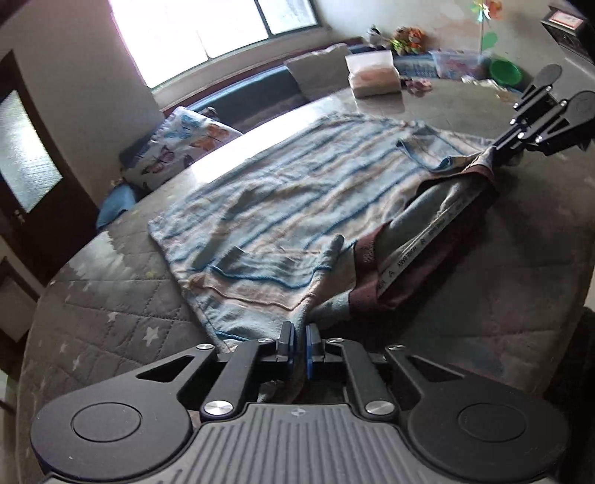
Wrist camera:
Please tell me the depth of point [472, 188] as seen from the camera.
19.3 cm.
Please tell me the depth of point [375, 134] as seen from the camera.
39.0 cm.
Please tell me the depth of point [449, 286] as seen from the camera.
18.0 cm.
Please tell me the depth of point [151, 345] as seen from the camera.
23.0 cm.
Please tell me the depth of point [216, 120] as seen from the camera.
162.1 cm.
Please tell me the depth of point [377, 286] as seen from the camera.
16.5 cm.
